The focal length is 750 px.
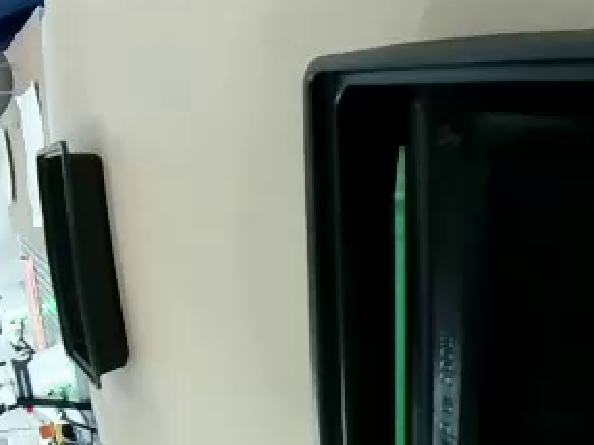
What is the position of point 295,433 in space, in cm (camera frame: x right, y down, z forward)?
(-0.1, 9.1, 31.3)

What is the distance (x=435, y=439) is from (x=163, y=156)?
259mm

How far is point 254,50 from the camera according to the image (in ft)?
0.97

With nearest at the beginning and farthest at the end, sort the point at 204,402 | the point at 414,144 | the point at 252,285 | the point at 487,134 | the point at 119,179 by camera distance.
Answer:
the point at 487,134
the point at 414,144
the point at 252,285
the point at 204,402
the point at 119,179

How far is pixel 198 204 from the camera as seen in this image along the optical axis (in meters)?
0.38

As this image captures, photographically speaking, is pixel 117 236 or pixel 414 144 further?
pixel 117 236

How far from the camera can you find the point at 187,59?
0.36 metres

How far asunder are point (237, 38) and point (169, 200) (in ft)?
0.45

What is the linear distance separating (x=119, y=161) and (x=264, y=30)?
0.819 feet

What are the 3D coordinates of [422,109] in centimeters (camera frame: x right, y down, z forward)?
(3.4, -3.1, 19.9)

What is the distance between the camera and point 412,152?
203 mm

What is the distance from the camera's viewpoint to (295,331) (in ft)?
0.97

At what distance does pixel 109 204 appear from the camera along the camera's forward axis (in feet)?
1.80

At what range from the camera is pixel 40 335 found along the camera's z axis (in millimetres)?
2093

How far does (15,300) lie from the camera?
96.30 inches

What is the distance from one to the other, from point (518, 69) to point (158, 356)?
0.40 metres

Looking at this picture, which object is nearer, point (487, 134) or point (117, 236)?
point (487, 134)

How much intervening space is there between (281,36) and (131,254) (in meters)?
0.28

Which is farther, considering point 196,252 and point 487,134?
point 196,252

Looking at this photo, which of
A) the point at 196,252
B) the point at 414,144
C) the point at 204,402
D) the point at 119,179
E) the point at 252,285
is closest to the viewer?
the point at 414,144

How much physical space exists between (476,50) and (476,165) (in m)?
0.05

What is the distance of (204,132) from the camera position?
354 millimetres

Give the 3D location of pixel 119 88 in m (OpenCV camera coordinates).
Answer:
(-0.120, -0.091, 0.487)
